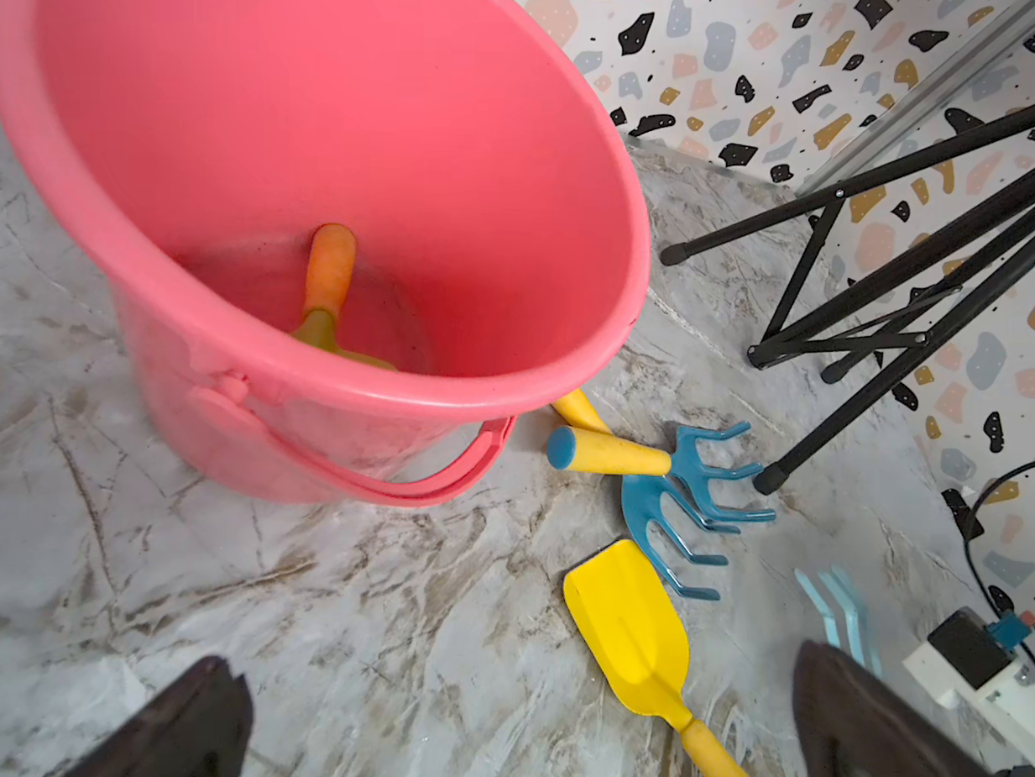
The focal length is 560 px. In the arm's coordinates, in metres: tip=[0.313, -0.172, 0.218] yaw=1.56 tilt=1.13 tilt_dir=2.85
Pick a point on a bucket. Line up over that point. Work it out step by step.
Bucket: at (259, 70)
Where the gripper would land: (282, 729)
Offset right in the picture ≈ -0.083 m
Offset up in the picture ≈ 0.227 m
Picture right, in the arm's axes = (cos(yaw), sin(yaw)) = (cos(1.56), sin(1.56)) = (0.011, 1.000)
Picture up, in the arm's axes = (-sin(yaw), cos(yaw)) = (-1.000, 0.011)
Move = offset right · picture right + offset up · picture up = -0.083 · (0.011, 1.000) + 0.227 · (-1.000, 0.011) = (-0.228, -0.081) m
Goal = tip + move = (0.313, -0.172) + (-0.228, -0.081) = (0.085, -0.253) m
Distance to move = √((-0.228)² + (-0.081)²) = 0.242 m
Lined up already (within 0.02 m)? 0.242 ≥ 0.02, so no
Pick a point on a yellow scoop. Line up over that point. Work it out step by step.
Yellow scoop: at (618, 602)
Where the gripper would land: (282, 729)
Offset right in the picture ≈ 0.186 m
Offset up in the picture ≈ 0.067 m
Picture right, in the arm's axes = (cos(yaw), sin(yaw)) = (cos(1.56), sin(1.56)) = (0.011, 1.000)
Picture up, in the arm's axes = (-sin(yaw), cos(yaw)) = (-1.000, 0.011)
Move = offset right · picture right + offset up · picture up = 0.186 · (0.011, 1.000) + 0.067 · (-1.000, 0.011) = (-0.065, 0.187) m
Goal = tip + move = (0.313, -0.172) + (-0.065, 0.187) = (0.248, 0.015) m
Distance to move = √((-0.065)² + 0.187²) = 0.198 m
Lined up already (within 0.02 m)? 0.198 ≥ 0.02, so no
